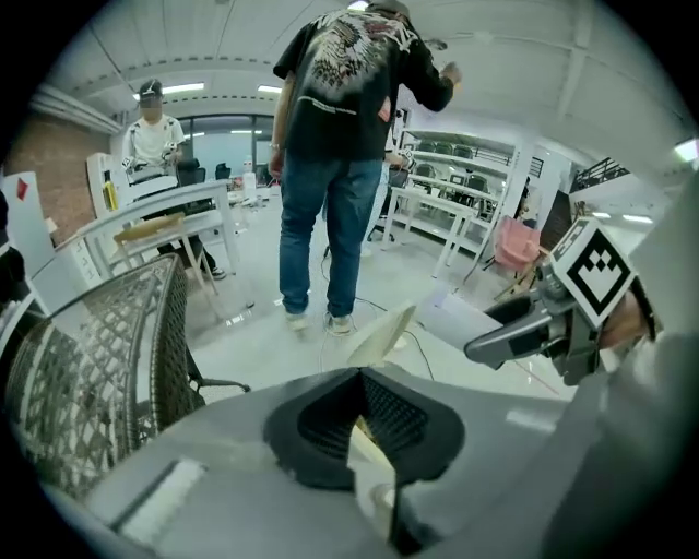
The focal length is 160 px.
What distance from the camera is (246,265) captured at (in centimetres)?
142.9

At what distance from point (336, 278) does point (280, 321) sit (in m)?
0.490

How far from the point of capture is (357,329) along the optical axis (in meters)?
1.013

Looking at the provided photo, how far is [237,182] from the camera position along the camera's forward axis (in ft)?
11.397

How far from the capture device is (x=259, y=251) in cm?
169.0

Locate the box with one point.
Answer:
[454, 317]

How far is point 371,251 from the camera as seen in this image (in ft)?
6.675

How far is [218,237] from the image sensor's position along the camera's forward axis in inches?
75.74

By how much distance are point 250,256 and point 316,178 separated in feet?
4.728

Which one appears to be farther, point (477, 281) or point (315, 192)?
point (477, 281)

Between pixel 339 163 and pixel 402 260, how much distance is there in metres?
1.583

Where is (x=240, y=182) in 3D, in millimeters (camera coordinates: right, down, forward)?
(-3148, -2838, 3528)

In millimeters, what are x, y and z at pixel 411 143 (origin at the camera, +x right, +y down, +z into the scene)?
(977, -2559, 2321)

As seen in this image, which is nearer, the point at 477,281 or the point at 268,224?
the point at 477,281

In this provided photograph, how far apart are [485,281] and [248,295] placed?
261.2 cm

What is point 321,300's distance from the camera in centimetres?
119.2

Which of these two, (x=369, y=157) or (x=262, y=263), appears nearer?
(x=369, y=157)

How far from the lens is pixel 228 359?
707 millimetres
